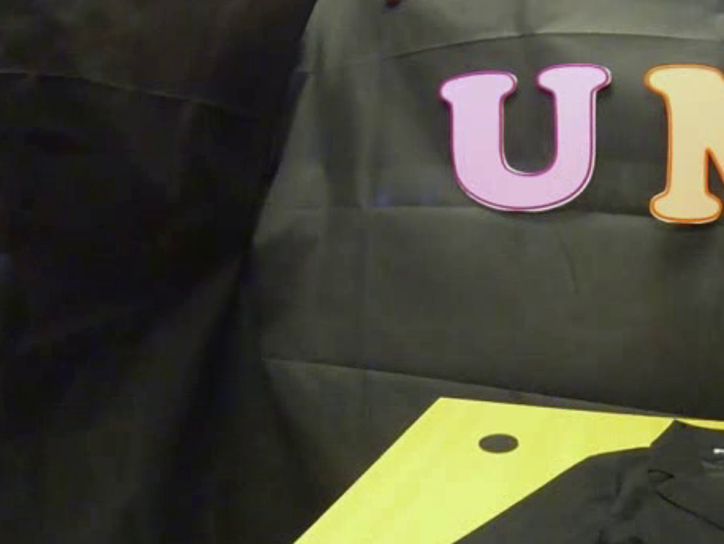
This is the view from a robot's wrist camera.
For this photo, is the surface at (x=278, y=92) or the surface at (x=685, y=468) closer to the camera? Tell me briefly.
It's the surface at (x=685, y=468).

Depth-wise, which is further back, the surface at (x=328, y=516) or the surface at (x=620, y=76)? Tell me briefly.
The farther one is the surface at (x=620, y=76).

I'm checking: the surface at (x=395, y=99) further than 40 centimetres from the camera?
Yep.

Say the depth of the surface at (x=195, y=268). [cm] Tell me briefly.
Depth: 84.0 centimetres.

Tell me if the surface at (x=201, y=259) is beyond 40 centimetres from the camera.
Yep.

Using depth, how far is the surface at (x=195, y=268) from the surface at (x=685, y=468), in cm? Tell me briefly.
Around 80.3 centimetres.

